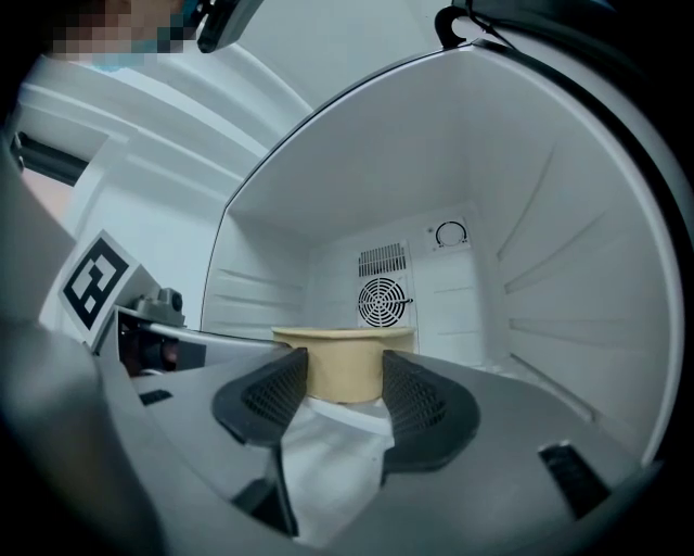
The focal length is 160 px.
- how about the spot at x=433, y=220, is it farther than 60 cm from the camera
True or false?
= false
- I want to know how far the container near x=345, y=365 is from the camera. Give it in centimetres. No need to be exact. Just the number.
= 10
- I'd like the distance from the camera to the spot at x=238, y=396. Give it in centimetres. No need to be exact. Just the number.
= 5
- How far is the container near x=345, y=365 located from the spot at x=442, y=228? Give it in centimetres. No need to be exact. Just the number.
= 24
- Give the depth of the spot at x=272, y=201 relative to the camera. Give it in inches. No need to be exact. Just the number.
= 9
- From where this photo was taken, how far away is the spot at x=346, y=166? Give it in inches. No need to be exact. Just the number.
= 7
